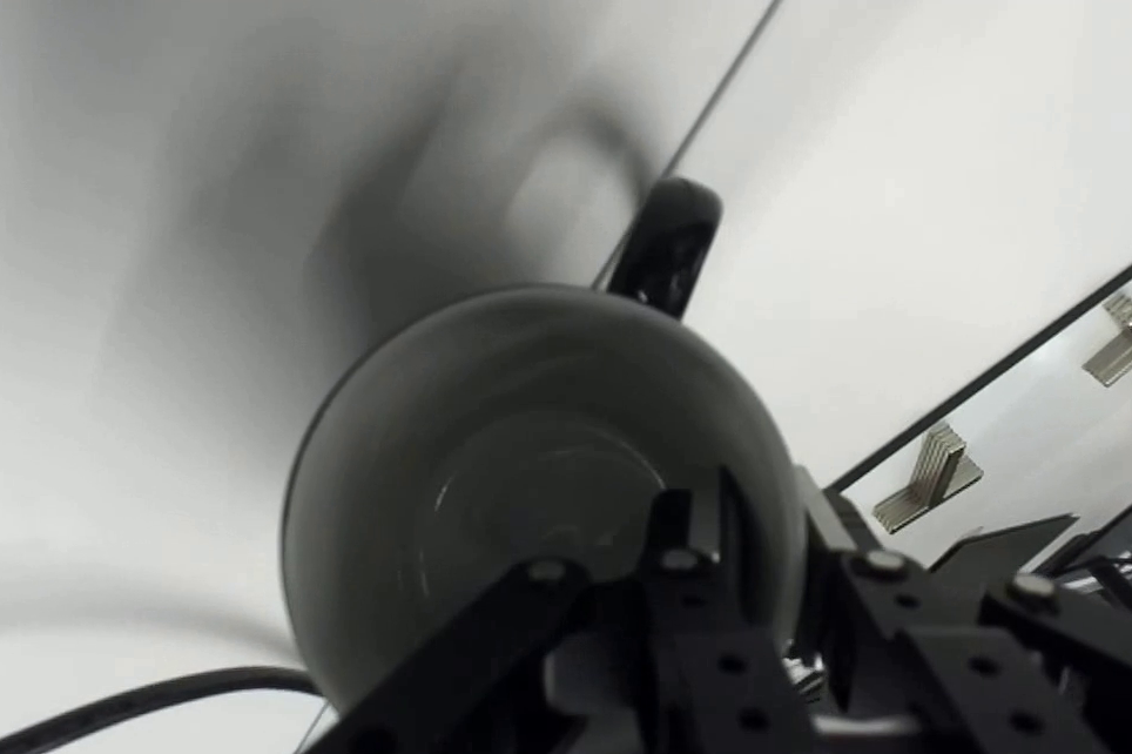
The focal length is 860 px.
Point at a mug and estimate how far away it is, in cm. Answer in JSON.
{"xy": [545, 403], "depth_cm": 17.3}
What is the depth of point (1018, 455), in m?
0.560
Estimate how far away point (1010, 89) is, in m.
0.253
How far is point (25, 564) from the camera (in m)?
0.200
